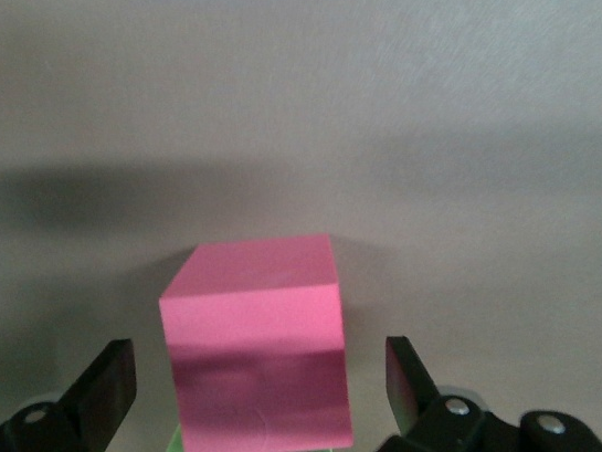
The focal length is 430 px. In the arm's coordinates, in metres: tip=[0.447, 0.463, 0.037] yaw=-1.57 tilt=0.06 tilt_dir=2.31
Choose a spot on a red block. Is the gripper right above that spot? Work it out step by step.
Red block: pixel (255, 347)
Where the gripper would land: (261, 344)
Error right in the image ~ 0.001 m
Error up in the image ~ 0.013 m
Image right, in the arm's axes = (cos(yaw), sin(yaw)) = (cos(-1.57), sin(-1.57)) = (0.001, -1.000)
Image up, in the arm's axes = (-sin(yaw), cos(yaw)) = (1.000, 0.001)
Move = error right * image right + error up * image up = 0.001 * (0.001, -1.000) + 0.013 * (1.000, 0.001) = (0.013, -0.001) m
Target = tip + move = (0.447, 0.463) + (0.013, -0.001) = (0.460, 0.462) m
Distance to move = sqrt(0.013**2 + (-0.001)**2) = 0.013 m
Lined up (within 0.02 m)? 0.013 < 0.02, so yes
